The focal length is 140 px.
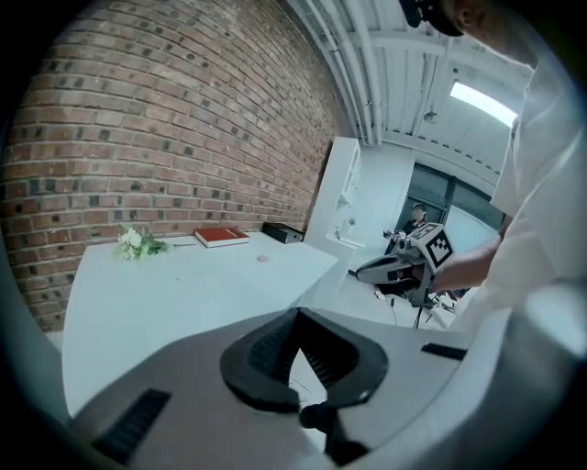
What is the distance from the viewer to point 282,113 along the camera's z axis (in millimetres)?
766

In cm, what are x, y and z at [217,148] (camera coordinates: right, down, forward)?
(-38.8, -44.9, 56.7)

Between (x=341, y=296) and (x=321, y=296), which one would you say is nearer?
(x=321, y=296)

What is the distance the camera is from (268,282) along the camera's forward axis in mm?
484

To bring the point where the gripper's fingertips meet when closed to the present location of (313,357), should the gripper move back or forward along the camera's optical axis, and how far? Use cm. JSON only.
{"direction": "back", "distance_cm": 2.6}

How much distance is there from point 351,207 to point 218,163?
2386 millimetres

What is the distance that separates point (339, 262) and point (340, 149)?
128.9cm

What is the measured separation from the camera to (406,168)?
1966 millimetres

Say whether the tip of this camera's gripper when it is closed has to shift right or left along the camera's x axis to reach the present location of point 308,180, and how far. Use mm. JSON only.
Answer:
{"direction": "right", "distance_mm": 131}

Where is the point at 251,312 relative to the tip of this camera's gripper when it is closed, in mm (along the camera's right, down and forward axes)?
(-123, 144, 221)

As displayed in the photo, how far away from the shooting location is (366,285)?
7.678 feet

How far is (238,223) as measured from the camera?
0.876 m

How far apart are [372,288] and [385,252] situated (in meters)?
0.705

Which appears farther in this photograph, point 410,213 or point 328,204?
point 410,213

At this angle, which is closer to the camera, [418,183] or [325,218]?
[325,218]

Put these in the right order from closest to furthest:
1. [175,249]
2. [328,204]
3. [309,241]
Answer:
[175,249] < [328,204] < [309,241]

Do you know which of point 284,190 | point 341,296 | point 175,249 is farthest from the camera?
point 341,296

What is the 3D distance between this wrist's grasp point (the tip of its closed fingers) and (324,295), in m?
1.658

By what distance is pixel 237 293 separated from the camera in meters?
0.381

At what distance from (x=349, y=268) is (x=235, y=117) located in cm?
276.8

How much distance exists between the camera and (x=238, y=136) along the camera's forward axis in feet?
2.035

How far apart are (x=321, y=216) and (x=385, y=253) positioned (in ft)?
5.403

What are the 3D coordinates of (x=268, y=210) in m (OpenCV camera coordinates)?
(-0.215, -0.215, 1.069)

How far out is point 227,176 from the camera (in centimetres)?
67.9

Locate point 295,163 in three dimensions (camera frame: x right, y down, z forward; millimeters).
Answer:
(3, -646, 1120)

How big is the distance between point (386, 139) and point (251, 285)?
3.163 meters

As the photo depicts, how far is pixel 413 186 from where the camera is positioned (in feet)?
7.022
